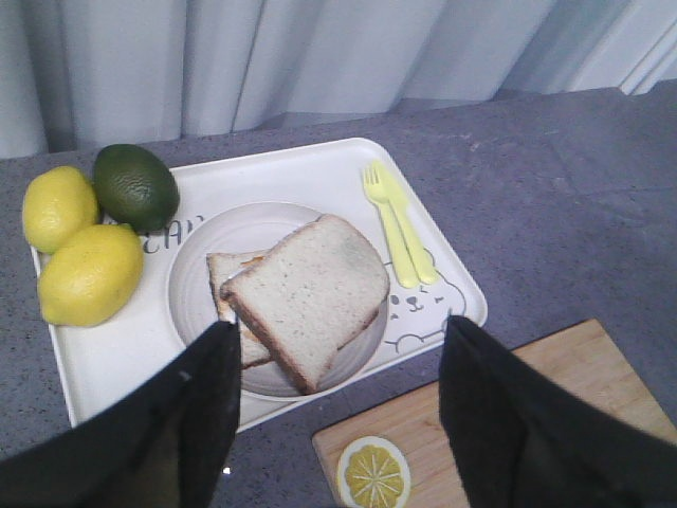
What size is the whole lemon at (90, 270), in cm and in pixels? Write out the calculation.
True span ≈ 7.5 cm
Edges: (90, 225), (90, 325)
Span in the image = 325 − 225 = 100 px
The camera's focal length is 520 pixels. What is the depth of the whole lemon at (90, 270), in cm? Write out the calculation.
Distance = focal length × true span ÷ span in the image = 520 × 7.5 ÷ 100 = 39.0 cm
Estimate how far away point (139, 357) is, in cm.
41.0
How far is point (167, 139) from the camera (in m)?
0.555
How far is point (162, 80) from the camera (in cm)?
48.4
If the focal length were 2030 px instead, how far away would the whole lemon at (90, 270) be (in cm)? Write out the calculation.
Distance = focal length × true span ÷ span in the image = 2030 × 7.5 ÷ 100 = 152.2 cm
